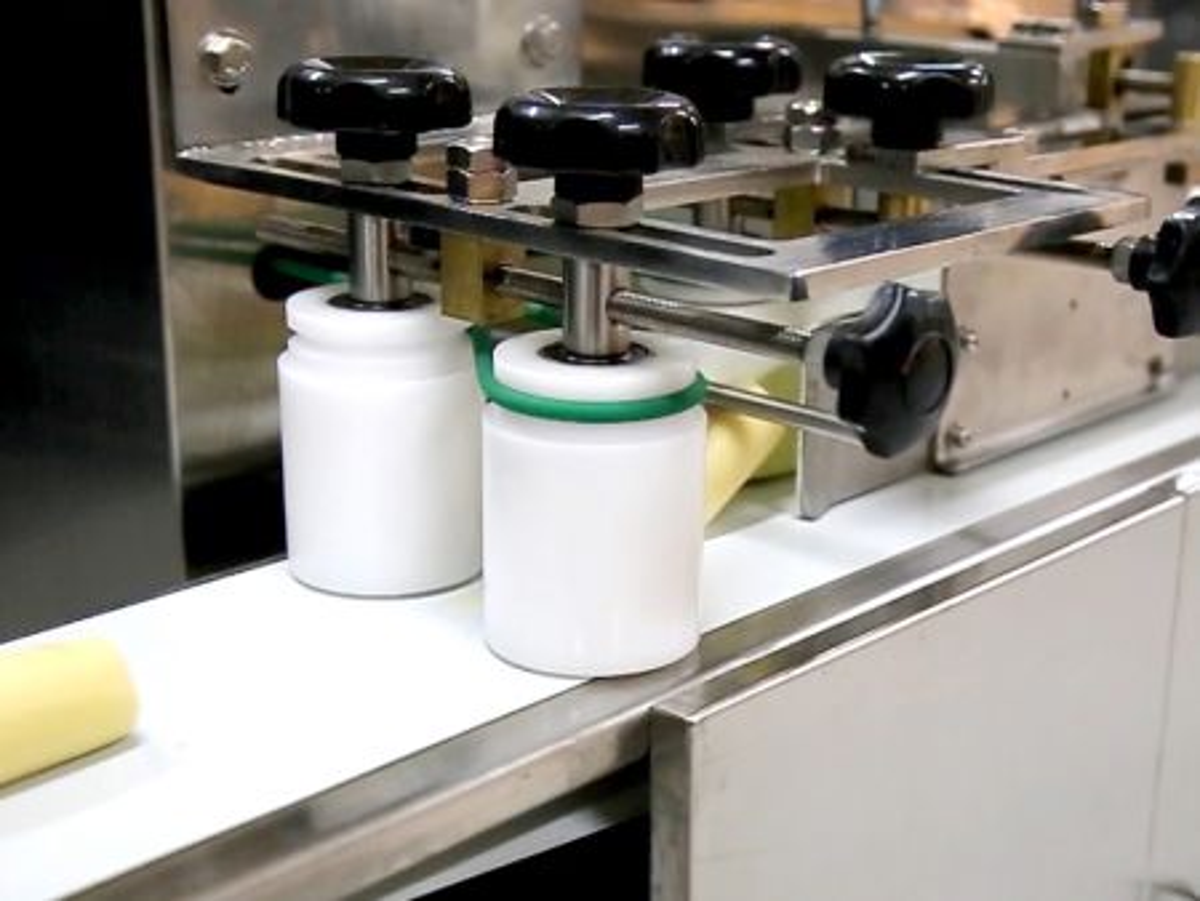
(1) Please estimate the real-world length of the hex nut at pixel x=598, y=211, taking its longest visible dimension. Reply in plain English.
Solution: Roughly 22 mm at its longest.
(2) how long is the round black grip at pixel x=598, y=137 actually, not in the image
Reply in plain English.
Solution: Probably 49 mm.
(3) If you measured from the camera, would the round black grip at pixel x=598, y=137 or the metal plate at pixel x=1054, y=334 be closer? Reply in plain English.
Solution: I'd say the round black grip.
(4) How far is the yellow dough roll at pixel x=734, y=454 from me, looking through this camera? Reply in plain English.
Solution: The camera is 767 mm from the yellow dough roll at pixel x=734, y=454.
